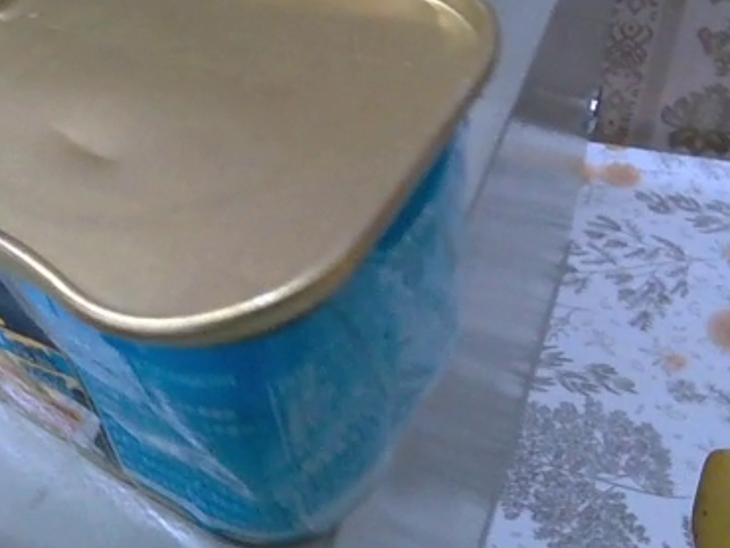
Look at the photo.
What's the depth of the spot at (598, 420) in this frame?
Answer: 49 cm.
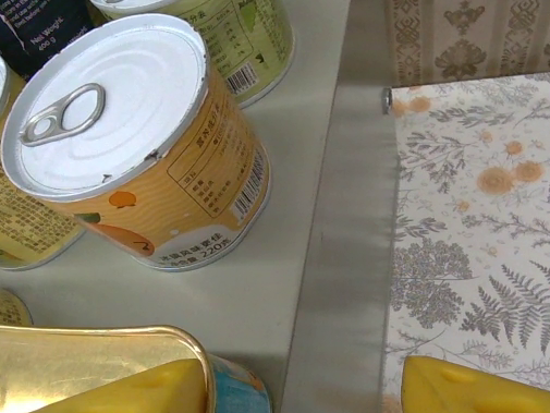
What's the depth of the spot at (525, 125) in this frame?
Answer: 54 cm.
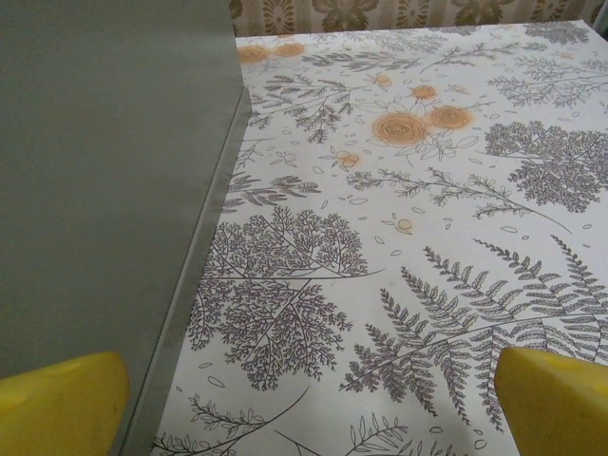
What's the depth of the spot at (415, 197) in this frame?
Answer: 23 cm.
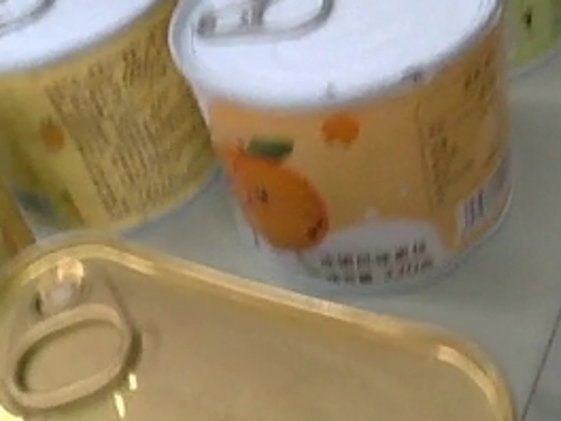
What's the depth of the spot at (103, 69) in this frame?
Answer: 20 cm.
